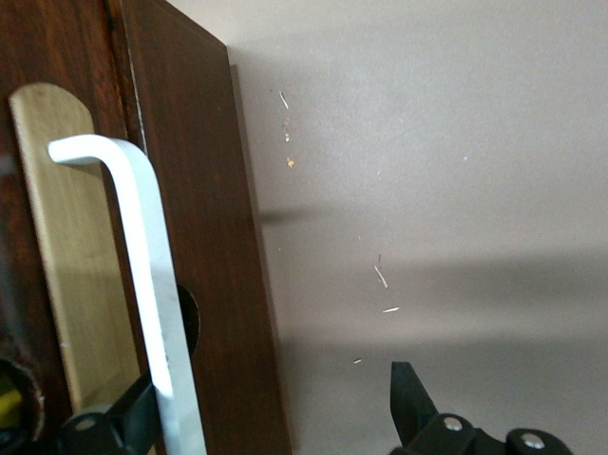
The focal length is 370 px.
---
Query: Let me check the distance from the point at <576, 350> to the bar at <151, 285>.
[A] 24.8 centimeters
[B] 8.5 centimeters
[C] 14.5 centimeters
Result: A
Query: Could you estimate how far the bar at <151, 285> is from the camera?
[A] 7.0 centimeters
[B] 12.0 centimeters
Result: B
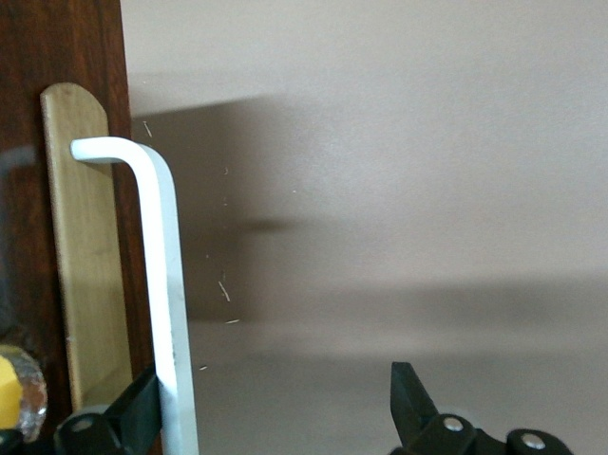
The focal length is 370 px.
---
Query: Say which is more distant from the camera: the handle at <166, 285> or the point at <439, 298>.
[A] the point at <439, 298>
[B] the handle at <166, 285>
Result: A
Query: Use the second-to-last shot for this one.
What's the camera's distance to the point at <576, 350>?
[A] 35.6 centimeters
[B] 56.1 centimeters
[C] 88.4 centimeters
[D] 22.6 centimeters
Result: D
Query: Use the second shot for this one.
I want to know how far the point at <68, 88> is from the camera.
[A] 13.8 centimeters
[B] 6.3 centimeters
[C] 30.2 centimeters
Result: A
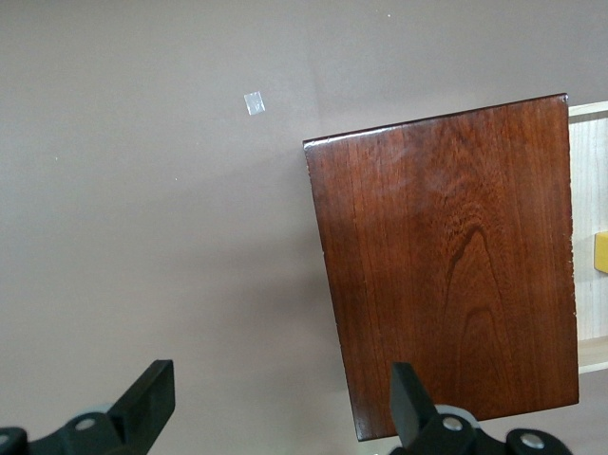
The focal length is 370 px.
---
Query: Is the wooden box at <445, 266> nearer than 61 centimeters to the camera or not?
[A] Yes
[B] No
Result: A
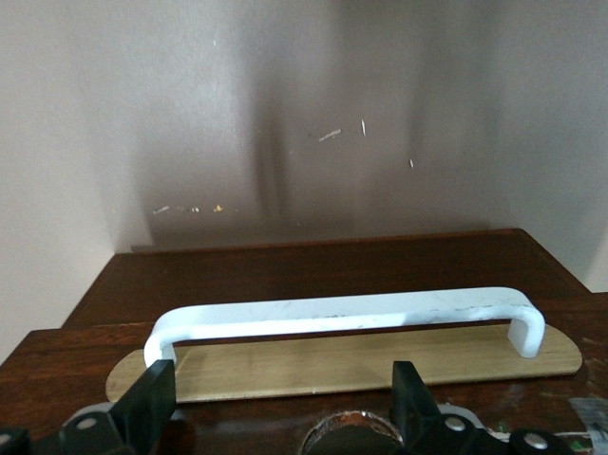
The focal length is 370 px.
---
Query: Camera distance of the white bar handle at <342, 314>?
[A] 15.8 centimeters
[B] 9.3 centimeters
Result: A
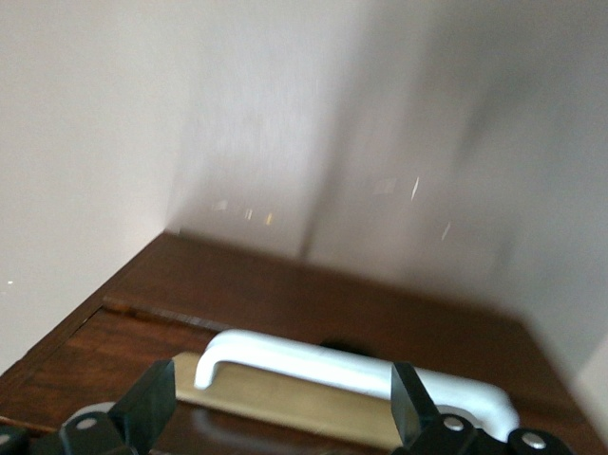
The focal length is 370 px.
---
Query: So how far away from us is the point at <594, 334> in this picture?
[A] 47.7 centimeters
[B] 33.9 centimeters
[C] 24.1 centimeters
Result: B
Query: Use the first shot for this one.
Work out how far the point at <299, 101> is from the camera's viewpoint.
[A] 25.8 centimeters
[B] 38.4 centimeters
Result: A
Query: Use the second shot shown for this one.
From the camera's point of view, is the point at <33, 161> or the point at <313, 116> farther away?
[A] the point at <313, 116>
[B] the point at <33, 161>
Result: A
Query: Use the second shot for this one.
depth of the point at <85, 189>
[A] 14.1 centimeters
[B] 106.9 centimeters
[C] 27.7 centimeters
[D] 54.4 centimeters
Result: A
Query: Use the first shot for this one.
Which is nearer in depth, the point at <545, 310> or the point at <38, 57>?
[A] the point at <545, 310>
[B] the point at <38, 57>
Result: B
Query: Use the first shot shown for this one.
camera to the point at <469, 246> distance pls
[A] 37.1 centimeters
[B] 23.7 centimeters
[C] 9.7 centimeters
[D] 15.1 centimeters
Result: B
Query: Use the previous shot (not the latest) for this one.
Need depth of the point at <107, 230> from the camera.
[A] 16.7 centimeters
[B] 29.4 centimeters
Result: B
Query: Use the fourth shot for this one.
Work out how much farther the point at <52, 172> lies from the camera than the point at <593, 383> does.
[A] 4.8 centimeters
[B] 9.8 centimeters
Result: B
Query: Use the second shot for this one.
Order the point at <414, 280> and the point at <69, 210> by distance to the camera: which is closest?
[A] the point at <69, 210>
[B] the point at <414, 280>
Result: A
